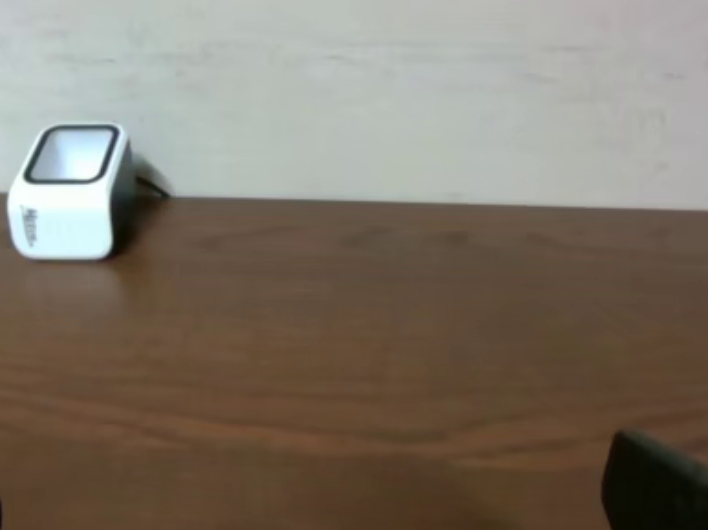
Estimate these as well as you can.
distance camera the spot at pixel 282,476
29.9 centimeters
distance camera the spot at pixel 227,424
32.8 centimeters
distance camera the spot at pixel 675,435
34.2 centimeters
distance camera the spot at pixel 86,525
26.5 centimeters
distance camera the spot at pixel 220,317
42.1 centimeters
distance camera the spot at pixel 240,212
58.0 centimeters
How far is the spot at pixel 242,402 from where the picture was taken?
34.5 centimeters
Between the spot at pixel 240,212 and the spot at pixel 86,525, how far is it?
36.1 centimeters
